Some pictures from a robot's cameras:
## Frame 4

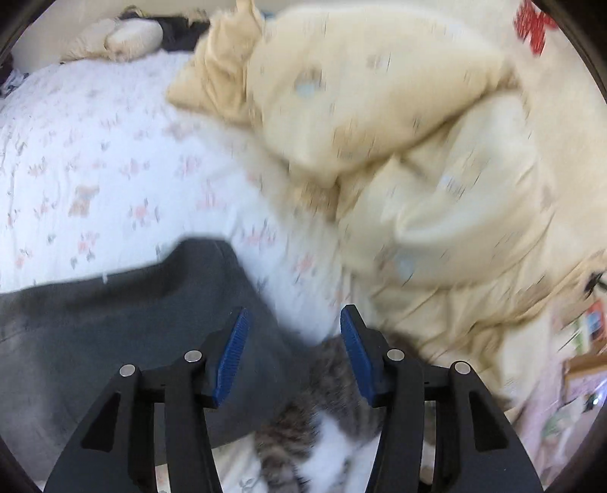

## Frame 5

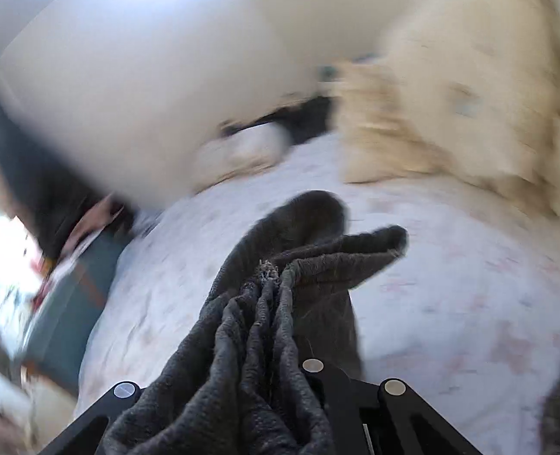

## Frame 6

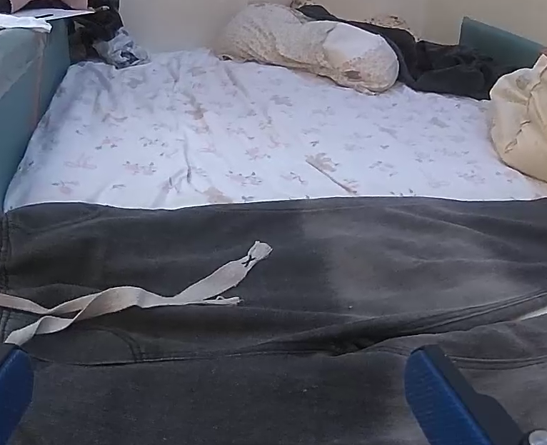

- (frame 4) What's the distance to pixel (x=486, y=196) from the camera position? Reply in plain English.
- Pixel (x=486, y=196) appears at a camera distance of 0.141 meters.
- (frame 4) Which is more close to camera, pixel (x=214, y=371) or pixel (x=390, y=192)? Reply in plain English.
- Depth-wise, of pixel (x=214, y=371) and pixel (x=390, y=192), the nearer is pixel (x=214, y=371).
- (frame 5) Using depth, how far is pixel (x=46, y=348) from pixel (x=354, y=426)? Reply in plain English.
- The distance separating pixel (x=46, y=348) and pixel (x=354, y=426) is roughly 0.767 meters.
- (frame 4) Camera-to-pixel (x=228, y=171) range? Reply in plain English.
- Along the camera's viewing axis, pixel (x=228, y=171) is 0.335 meters out.
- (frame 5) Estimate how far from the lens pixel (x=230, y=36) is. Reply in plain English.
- The camera sees pixel (x=230, y=36) at a depth of 1.314 meters.
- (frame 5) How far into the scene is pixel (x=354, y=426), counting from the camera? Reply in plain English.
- Pixel (x=354, y=426) sits 0.048 meters from the camera.
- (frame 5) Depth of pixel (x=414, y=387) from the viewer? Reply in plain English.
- Measured from the camera, pixel (x=414, y=387) is 0.221 meters away.
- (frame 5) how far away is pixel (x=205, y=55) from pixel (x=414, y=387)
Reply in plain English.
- Pixel (x=205, y=55) lies at a distance from pixel (x=414, y=387) of about 1.741 meters.
